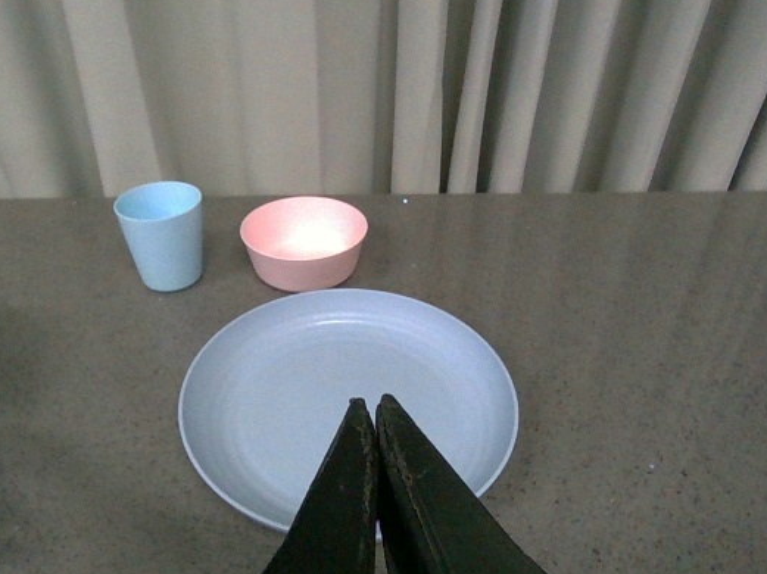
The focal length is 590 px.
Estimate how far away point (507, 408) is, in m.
0.385
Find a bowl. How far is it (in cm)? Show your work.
Location: (302, 240)
Edge pixels: (247, 251), (365, 234)
Apparent span = √((365 - 247)² + (251 - 234)²) = 119 px
True span ≈ 11.0 cm
Depth = focal length × true span / apparent span = 590 × 11.0 / 119 = 54.5 cm
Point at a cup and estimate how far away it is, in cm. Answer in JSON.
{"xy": [155, 240], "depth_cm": 50.4}
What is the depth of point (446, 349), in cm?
44.7
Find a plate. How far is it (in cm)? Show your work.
Location: (270, 387)
Edge pixels: (180, 432), (507, 373)
Apparent span = √((507 - 180)² + (432 - 373)²) = 332 px
True span ≈ 22.3 cm
Depth = focal length × true span / apparent span = 590 × 22.3 / 332 = 39.6 cm
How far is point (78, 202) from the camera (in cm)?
71.0
